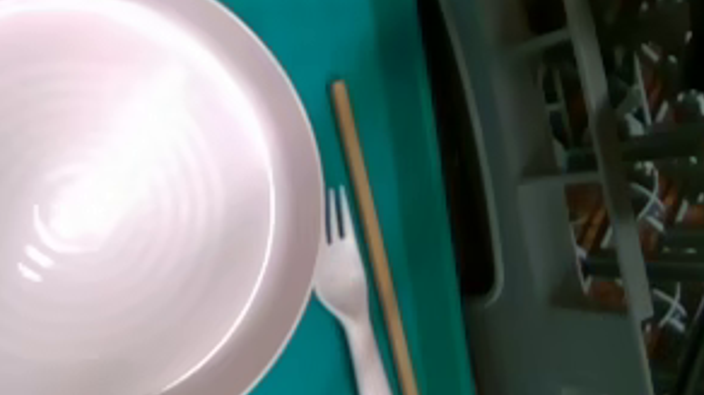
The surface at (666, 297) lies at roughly 38cm from the camera.
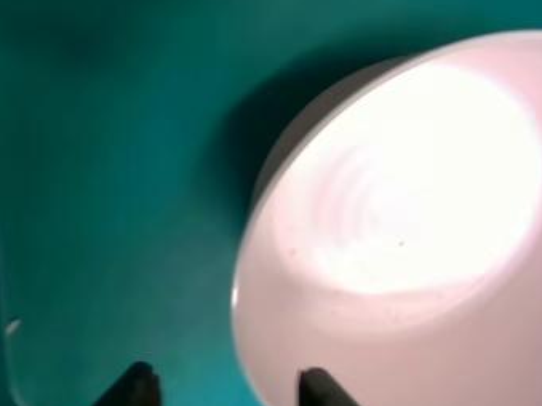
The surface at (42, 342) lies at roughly 17cm from the camera.
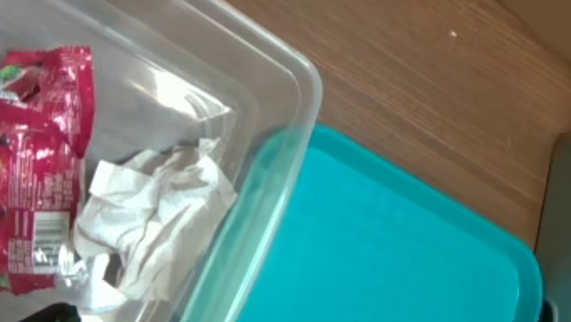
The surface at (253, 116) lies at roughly 38cm from the camera.
